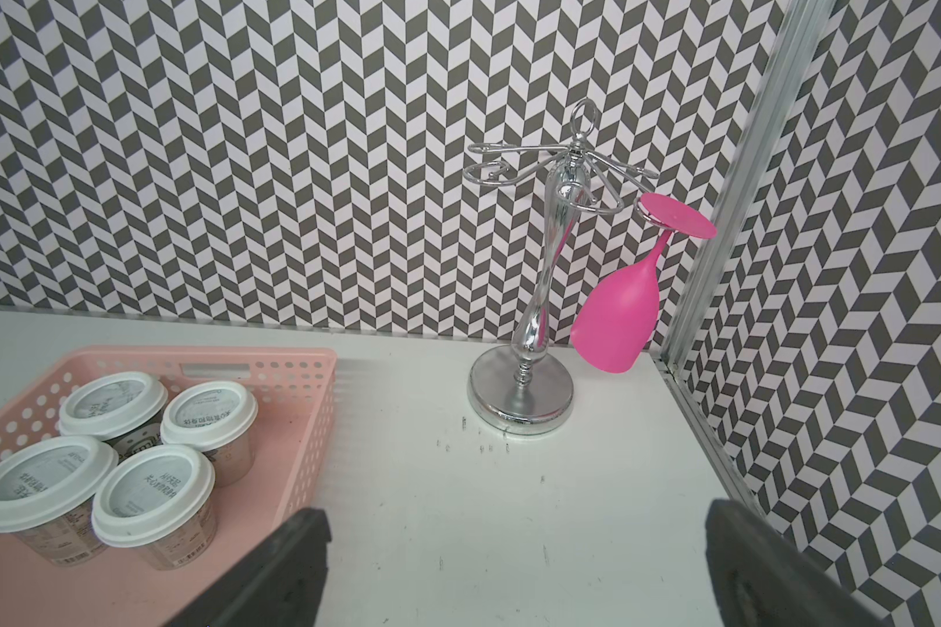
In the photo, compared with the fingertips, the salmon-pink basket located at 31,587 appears lower.
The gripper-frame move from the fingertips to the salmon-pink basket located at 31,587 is 0.360 m left, 0.233 m down and 0.111 m forward.
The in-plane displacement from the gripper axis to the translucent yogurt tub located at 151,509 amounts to 0.257 m left and 0.174 m down.
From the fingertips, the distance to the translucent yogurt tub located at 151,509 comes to 0.336 m.
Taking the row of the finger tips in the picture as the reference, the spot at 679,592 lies below it.
